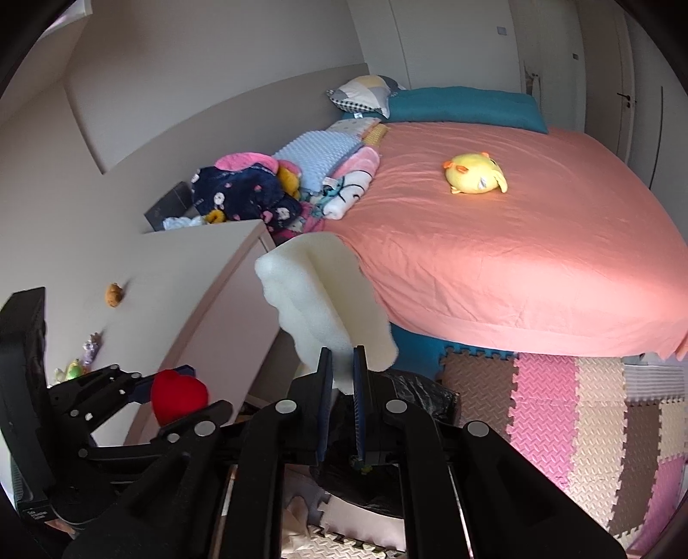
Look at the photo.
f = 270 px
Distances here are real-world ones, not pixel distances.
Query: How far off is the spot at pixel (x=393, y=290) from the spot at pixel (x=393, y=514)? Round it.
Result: Roughly 64 centimeters.
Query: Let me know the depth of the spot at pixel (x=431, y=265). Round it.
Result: Roughly 69 centimeters.
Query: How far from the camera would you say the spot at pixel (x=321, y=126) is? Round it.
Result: Roughly 139 centimeters.
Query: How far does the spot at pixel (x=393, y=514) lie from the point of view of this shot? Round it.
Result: Roughly 45 centimeters.
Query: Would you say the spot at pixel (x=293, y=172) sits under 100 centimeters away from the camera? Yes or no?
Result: Yes.
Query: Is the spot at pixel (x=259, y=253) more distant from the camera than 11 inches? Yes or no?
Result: Yes.
